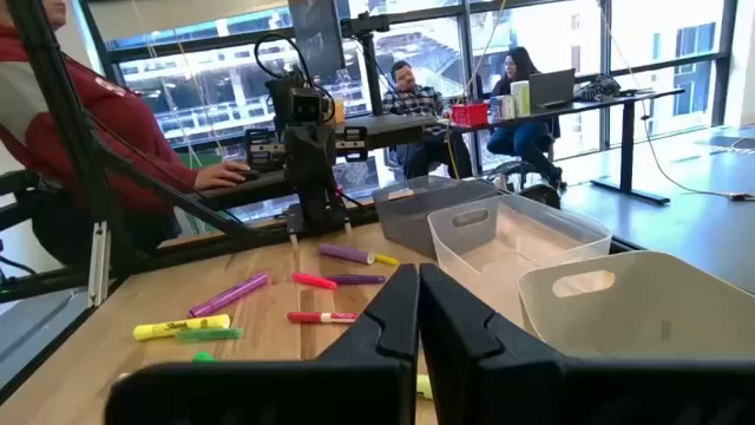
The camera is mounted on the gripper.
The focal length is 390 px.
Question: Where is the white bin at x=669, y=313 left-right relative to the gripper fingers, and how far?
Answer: right: 23.4 cm

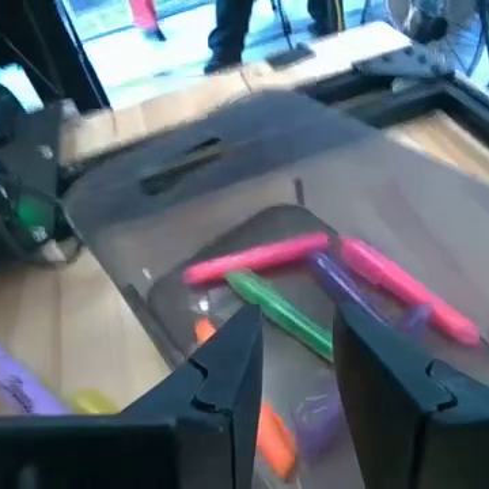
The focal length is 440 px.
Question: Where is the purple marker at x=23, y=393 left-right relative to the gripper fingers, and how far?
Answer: left: 12.8 cm

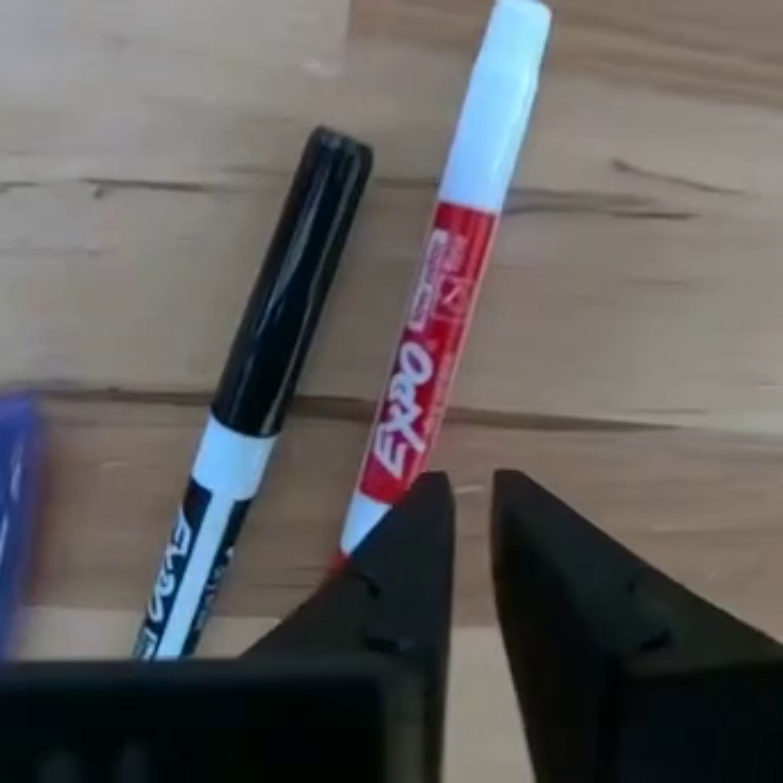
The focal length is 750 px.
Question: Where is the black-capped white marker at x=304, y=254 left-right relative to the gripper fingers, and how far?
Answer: left: 2.5 cm

